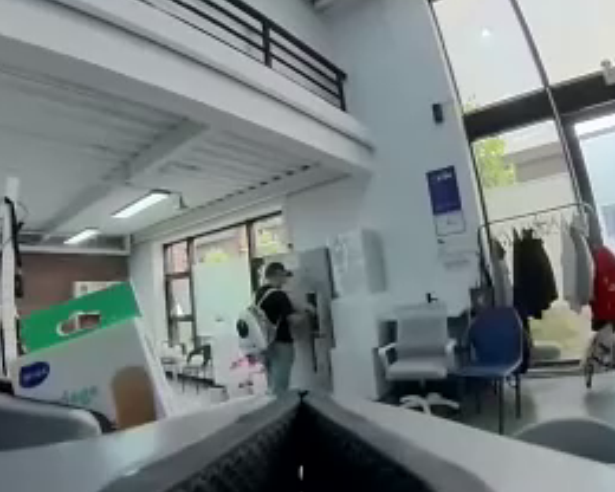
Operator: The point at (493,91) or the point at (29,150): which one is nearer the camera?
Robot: the point at (29,150)
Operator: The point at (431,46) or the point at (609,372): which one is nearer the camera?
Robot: the point at (609,372)
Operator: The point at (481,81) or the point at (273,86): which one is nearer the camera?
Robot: the point at (273,86)
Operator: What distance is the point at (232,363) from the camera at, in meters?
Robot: ~4.6 m
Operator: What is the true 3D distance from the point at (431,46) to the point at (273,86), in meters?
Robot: ~2.1 m
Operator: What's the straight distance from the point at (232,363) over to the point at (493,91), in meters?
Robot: ~4.6 m
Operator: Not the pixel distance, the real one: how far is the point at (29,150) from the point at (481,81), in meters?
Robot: ~4.8 m
